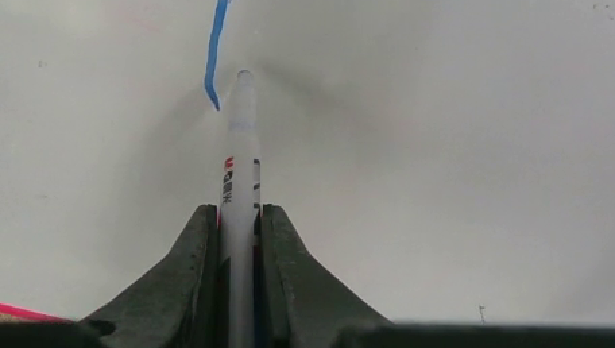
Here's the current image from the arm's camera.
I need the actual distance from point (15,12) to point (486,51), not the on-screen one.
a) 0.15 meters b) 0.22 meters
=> a
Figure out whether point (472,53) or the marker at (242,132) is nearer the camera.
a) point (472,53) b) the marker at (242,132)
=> b
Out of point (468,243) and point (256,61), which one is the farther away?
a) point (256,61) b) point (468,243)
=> b
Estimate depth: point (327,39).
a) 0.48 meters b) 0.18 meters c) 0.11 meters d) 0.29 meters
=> b
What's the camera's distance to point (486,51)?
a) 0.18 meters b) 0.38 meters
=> a
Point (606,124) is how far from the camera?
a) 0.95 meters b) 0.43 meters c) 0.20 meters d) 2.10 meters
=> c
